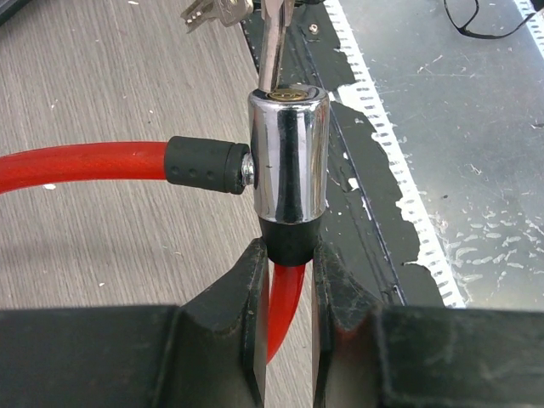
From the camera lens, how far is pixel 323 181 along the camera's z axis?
0.120 metres

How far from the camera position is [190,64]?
0.341 m

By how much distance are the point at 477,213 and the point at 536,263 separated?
94 mm

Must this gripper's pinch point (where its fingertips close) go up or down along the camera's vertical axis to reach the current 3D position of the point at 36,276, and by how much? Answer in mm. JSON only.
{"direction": "down", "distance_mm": 31}

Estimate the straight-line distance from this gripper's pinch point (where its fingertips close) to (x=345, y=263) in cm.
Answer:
19.5

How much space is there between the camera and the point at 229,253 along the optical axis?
30.1cm

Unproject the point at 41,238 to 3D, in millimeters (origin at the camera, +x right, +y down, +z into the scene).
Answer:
(-160, 24, 264)

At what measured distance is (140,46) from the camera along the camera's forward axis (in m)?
0.331

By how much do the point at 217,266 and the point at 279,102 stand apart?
0.213 metres

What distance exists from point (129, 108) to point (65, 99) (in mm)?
47

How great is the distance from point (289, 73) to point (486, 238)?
0.907 ft

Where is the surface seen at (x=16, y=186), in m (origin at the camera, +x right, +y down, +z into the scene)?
(-0.092, -0.006, 0.138)

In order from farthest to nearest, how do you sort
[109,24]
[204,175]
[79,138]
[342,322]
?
[109,24], [79,138], [204,175], [342,322]

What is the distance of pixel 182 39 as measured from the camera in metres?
0.346

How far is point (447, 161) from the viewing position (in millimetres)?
401

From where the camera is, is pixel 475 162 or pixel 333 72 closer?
pixel 333 72

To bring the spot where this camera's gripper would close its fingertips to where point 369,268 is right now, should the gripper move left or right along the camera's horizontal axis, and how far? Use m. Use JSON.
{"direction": "right", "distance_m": 0.084}

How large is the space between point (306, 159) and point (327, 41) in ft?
1.103

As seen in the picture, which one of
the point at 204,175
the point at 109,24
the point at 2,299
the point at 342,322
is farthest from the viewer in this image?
the point at 109,24

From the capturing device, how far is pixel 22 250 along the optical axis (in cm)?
25.9

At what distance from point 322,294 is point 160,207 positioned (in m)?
0.224

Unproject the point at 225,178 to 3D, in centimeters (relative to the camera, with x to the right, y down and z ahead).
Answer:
(-1.4, -0.8, 11.8)

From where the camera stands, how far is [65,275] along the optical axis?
26.2 cm

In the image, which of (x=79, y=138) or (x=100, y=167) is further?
(x=79, y=138)

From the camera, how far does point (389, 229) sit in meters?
0.351

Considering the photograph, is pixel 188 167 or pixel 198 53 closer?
pixel 188 167

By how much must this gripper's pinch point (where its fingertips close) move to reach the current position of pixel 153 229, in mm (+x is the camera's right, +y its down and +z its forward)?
(-97, 1, 139)
